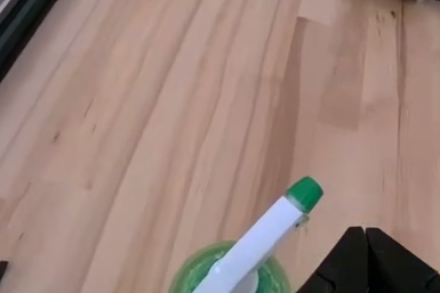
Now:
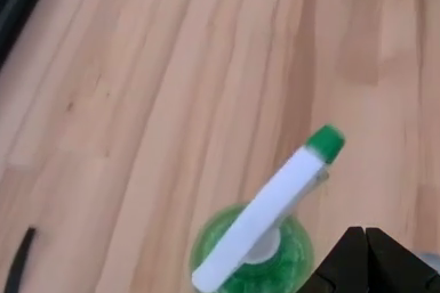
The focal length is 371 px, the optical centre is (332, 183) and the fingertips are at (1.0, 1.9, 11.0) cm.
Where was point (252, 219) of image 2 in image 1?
[232, 264]
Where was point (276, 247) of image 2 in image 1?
[254, 290]
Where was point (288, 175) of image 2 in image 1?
[269, 222]
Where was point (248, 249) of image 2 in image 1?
[228, 292]
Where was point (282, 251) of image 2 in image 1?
[260, 291]
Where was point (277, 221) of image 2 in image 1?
[257, 266]
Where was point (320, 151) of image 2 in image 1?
[300, 201]
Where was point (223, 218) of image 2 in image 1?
[203, 257]
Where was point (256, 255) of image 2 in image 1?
out of view
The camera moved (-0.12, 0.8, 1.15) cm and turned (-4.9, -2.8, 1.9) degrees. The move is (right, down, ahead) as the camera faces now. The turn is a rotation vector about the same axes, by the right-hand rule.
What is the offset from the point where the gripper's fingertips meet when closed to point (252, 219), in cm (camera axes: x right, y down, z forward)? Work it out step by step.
Match in image 1: (232, 264)
Lens distortion: small
Without the rotation = (232, 264) rotated by (4.9, 2.8, -1.9) degrees = (255, 233)
Parallax in y = 233 - 219 = 14 px
Pixels from centre = 233 - 183 = 50 px
Depth = (focal length · move down - pixels from centre · move ahead) / parallax = (371 · 0.8 - 50 · 1.15) / 14 = (296.8 - 57.5) / 14 = 239.3 / 14 = 17.1 cm
Right of the camera = (x - centre x) · depth / focal length = (252 - 332) · 17.1 / 371 = -3.7 cm
Down from the camera = (y - centre y) · depth / focal length = (219 - 183) · 17.1 / 371 = 1.7 cm
Offset = (right, down, depth) - fingertips = (-3.7, 1.7, 17.1) - (1.0, 1.9, 11.0) = (-4.7, -0.2, 6.1) cm
Between the fingers? no
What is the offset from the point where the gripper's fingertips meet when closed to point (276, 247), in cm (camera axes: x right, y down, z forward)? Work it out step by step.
Match in image 1: (254, 290)
Lens distortion: small
Without the rotation = (254, 290) rotated by (4.9, 2.8, -1.9) degrees = (277, 258)
Parallax in y = 258 - 247 = 11 px
Pixels from centre = 258 - 183 = 75 px
Depth = (focal length · move down - pixels from centre · move ahead) / parallax = (371 · 0.8 - 75 · 1.15) / 11 = (296.8 - 86.25) / 11 = 210.55 / 11 = 19.1 cm
Right of the camera = (x - centre x) · depth / focal length = (276 - 332) · 19.1 / 371 = -2.9 cm
Down from the camera = (y - centre y) · depth / focal length = (247 - 183) · 19.1 / 371 = 3.3 cm
Offset = (right, down, depth) - fingertips = (-2.9, 3.3, 19.1) - (1.0, 1.9, 11.0) = (-3.9, 1.4, 8.1) cm
Between the fingers? no
